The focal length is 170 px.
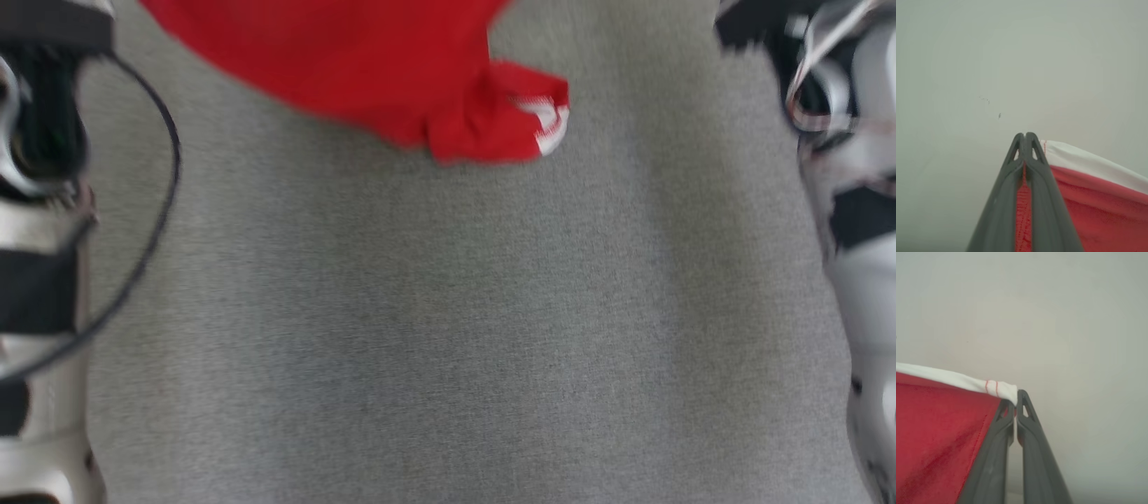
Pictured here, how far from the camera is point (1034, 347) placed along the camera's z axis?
33.6 cm

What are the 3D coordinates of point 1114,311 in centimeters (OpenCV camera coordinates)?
(15.6, -11.2, 29.6)

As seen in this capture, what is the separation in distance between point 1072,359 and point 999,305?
0.557ft

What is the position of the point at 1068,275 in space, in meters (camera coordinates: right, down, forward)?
(0.078, -0.170, 0.294)

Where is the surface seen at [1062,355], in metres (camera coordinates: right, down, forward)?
(0.078, -0.042, 0.332)

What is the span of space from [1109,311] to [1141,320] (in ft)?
0.182

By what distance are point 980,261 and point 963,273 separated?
0.123 ft

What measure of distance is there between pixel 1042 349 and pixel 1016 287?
0.383 feet

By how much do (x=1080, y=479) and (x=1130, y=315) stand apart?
378mm

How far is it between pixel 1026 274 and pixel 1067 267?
0.068 m

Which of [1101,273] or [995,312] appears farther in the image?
[995,312]

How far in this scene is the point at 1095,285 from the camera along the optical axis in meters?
0.290

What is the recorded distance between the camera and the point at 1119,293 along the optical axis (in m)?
0.286

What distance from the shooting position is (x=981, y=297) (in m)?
0.329

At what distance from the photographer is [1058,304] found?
1.011 ft

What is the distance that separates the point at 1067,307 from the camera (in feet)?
1.008

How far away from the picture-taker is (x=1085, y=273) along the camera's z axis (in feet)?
0.946

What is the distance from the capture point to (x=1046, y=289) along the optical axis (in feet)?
1.003

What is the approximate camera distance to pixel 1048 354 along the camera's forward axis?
1.101ft

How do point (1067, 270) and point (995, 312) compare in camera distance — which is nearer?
point (1067, 270)
